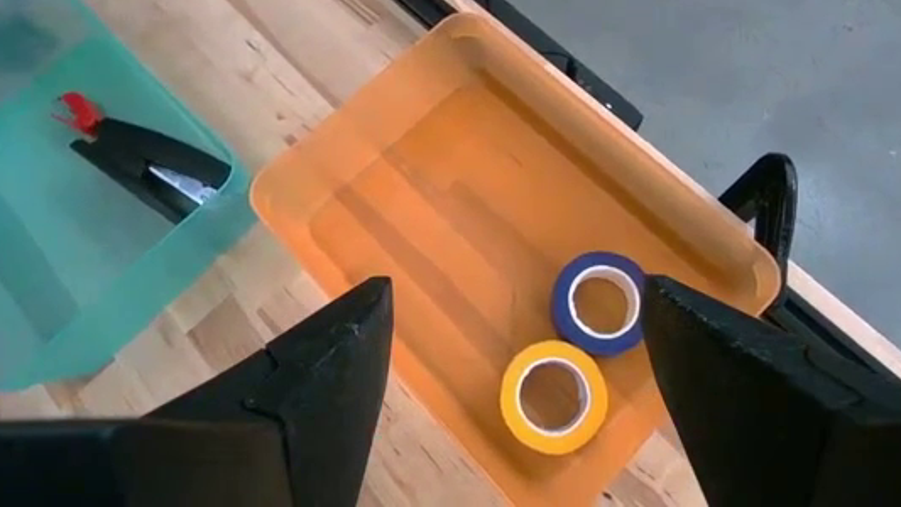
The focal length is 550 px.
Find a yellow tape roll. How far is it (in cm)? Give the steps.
Pixel: (555, 441)
Opposite edges: (529, 446), (578, 348)
Size in pixels = √((578 − 529)² + (446 − 348)²) = 110 px
Actual size ≈ 6.1 cm
Depth = focal length × actual size / size in pixels = 550 × 6.1 / 110 = 30.5 cm
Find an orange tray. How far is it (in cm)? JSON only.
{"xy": [469, 178], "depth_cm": 38.7}
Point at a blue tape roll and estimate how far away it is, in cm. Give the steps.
Pixel: (600, 264)
Opposite edges: (594, 353), (600, 252)
Size in pixels = √((600 − 594)² + (353 − 252)²) = 101 px
Actual size ≈ 6.1 cm
Depth = focal length × actual size / size in pixels = 550 × 6.1 / 101 = 33.2 cm
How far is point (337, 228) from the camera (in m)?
0.382
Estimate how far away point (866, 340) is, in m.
0.331
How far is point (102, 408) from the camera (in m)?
0.352
